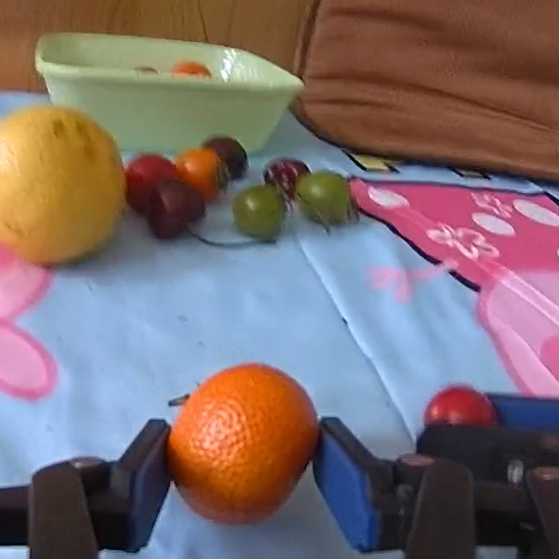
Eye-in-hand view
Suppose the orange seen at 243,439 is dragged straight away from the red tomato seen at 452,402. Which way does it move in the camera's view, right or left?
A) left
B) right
A

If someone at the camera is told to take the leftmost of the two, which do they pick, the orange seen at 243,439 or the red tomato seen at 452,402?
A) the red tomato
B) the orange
B

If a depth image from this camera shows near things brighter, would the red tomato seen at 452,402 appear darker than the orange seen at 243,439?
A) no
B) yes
B

